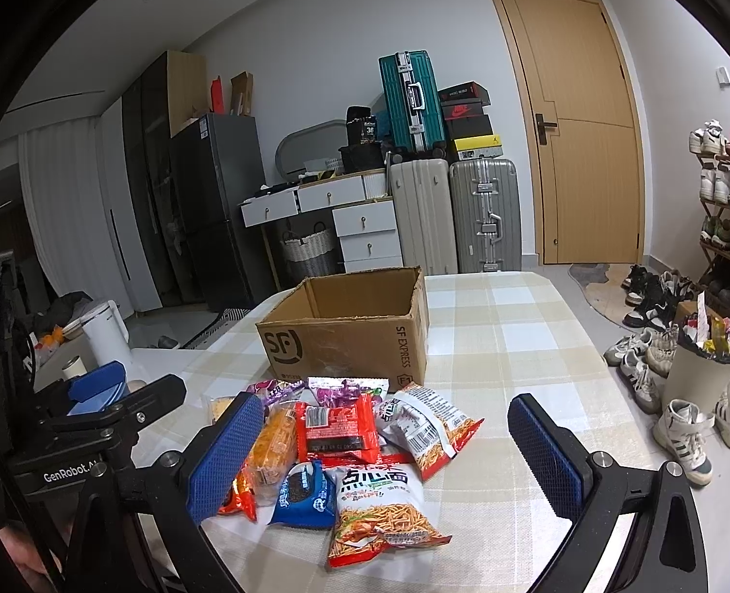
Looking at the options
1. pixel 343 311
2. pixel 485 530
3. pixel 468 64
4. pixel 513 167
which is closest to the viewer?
pixel 485 530

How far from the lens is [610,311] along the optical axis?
41.39 inches

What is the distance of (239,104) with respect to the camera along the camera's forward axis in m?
1.743

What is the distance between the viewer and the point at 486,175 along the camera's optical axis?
1259mm

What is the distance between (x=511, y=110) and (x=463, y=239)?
1.020 meters

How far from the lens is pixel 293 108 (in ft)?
5.776

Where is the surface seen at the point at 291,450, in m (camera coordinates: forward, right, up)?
(0.232, -0.067, -0.135)

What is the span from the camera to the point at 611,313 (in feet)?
3.419

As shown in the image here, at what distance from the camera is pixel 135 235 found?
2.105 metres

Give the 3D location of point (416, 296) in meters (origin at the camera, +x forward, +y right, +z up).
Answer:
(0.319, 0.056, 0.000)

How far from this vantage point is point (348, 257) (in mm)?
1658

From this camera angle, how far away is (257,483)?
0.205 meters

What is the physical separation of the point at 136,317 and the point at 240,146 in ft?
7.088

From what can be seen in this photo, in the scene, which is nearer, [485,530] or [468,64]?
[485,530]

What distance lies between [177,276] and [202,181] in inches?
36.30

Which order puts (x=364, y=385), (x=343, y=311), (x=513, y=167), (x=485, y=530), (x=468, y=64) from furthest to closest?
(x=468, y=64), (x=513, y=167), (x=343, y=311), (x=364, y=385), (x=485, y=530)

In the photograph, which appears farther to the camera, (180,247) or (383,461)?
(180,247)

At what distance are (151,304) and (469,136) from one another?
3009 millimetres

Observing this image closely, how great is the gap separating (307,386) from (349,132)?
149.8 centimetres

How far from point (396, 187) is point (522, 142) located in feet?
3.124

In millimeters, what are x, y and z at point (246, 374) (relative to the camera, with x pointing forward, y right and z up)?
(392, -171, -110)

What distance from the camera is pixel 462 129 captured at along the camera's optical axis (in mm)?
1333

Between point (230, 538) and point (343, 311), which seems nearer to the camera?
point (230, 538)
